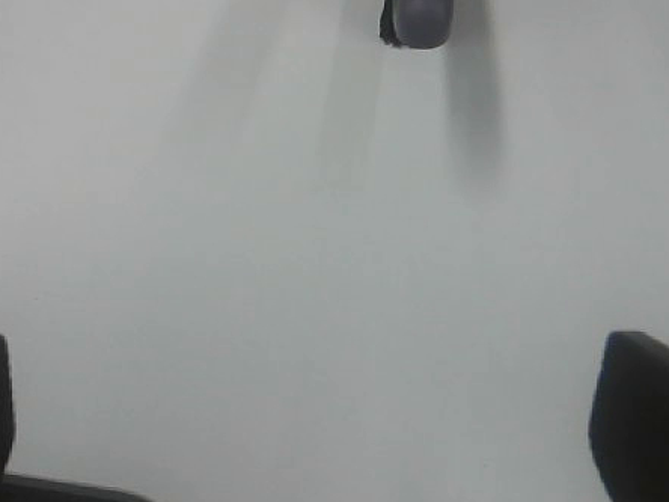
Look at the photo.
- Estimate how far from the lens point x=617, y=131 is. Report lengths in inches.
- 17.5 in
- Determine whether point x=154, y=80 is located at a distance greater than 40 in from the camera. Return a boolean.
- False
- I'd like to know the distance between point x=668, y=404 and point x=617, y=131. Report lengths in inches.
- 14.7 in
